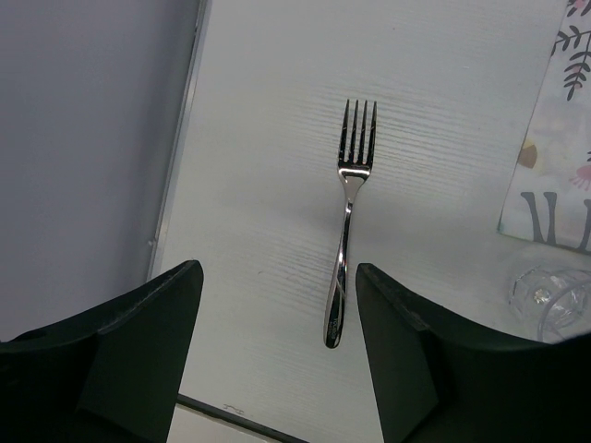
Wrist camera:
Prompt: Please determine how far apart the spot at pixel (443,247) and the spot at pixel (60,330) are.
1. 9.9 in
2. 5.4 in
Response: 1

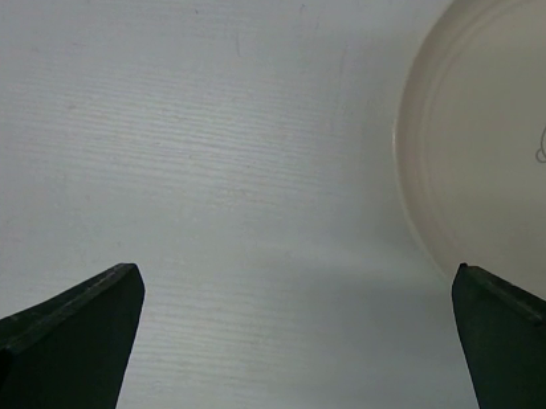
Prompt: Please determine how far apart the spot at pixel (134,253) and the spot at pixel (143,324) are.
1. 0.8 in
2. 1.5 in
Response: 2

